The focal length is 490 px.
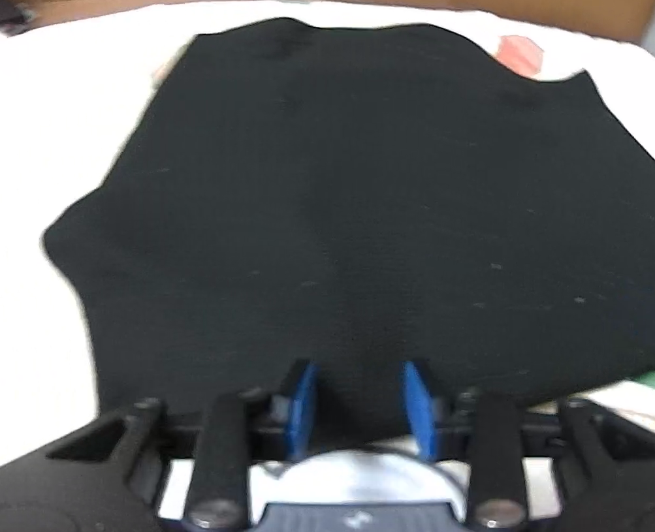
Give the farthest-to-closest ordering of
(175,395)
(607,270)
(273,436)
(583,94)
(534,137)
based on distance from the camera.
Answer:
(583,94)
(534,137)
(607,270)
(175,395)
(273,436)

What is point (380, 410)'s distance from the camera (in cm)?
14.6

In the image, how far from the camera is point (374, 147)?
216 millimetres

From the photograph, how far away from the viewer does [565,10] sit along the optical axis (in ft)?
1.34

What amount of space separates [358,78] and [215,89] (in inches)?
3.09

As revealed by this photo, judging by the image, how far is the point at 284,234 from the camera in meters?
0.19

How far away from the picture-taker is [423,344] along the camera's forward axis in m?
0.17

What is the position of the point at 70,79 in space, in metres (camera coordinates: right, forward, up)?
(-0.184, 0.286, 0.129)

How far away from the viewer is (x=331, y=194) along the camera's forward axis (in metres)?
0.20

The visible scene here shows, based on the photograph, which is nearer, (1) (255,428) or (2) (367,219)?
(1) (255,428)

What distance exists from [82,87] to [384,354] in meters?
0.27

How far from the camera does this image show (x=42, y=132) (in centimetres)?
24.8

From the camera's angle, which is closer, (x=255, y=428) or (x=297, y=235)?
(x=255, y=428)

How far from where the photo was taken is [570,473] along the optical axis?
70 mm

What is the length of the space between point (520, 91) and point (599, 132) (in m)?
0.05

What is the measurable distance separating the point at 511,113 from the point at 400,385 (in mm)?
167

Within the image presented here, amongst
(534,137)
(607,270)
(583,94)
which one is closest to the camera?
(607,270)

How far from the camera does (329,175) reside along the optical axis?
0.680ft

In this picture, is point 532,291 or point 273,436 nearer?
point 273,436

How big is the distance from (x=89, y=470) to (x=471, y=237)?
168 mm

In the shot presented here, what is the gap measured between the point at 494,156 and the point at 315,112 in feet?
0.30

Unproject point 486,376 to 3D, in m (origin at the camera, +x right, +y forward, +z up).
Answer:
(0.055, 0.159, -0.039)

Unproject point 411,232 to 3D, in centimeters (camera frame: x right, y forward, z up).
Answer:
(3.4, 19.2, 1.4)
